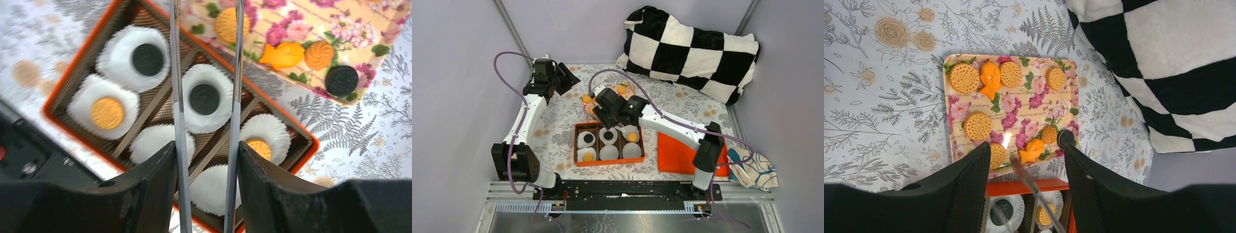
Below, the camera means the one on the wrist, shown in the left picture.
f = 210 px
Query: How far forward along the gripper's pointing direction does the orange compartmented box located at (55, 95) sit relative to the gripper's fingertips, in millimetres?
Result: 112 millimetres.
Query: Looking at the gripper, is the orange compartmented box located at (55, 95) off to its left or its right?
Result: That's left.
